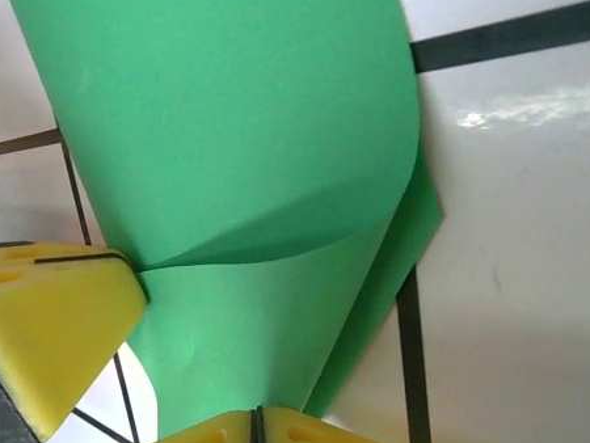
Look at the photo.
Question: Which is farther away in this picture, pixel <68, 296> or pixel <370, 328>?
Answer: pixel <68, 296>

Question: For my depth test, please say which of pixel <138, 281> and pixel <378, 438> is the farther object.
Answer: pixel <138, 281>

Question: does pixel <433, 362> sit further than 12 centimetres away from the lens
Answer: nope

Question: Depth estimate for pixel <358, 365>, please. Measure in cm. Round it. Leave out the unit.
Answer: 9

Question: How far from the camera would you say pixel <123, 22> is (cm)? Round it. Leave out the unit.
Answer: 10

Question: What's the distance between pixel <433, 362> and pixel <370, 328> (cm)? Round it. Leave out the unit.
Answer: 1

